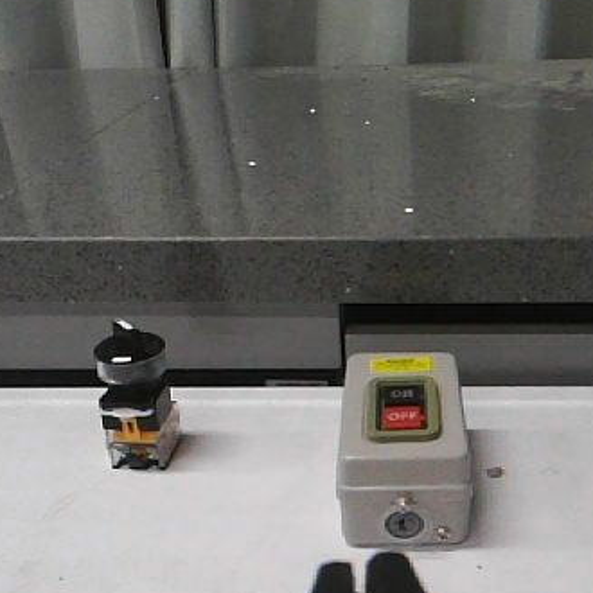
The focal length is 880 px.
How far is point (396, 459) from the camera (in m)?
0.372
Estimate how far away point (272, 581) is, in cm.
38.1
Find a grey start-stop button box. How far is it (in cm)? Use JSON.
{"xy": [403, 453], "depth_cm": 37.5}
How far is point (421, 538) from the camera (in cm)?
39.0
